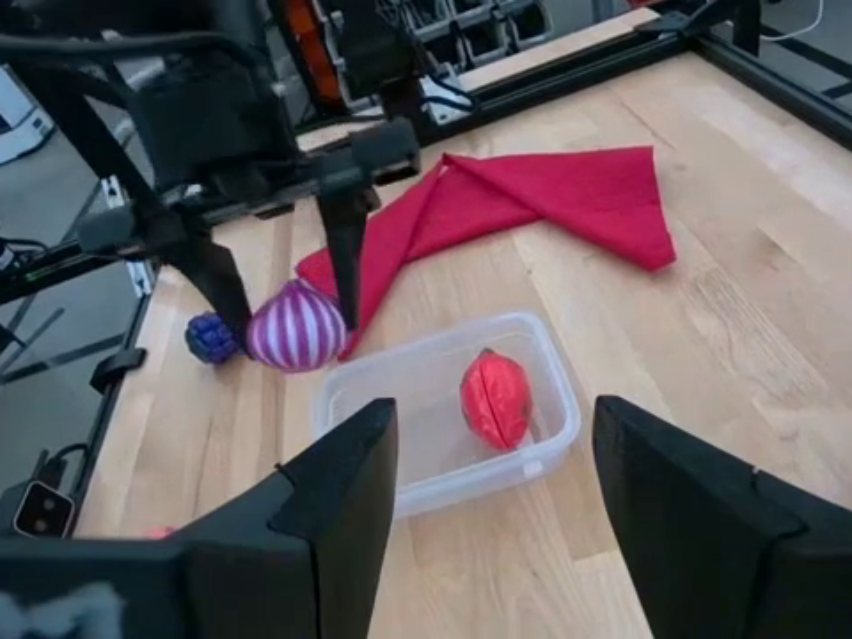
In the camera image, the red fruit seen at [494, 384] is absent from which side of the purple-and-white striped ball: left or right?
Left.
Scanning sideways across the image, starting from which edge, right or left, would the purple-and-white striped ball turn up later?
Right.
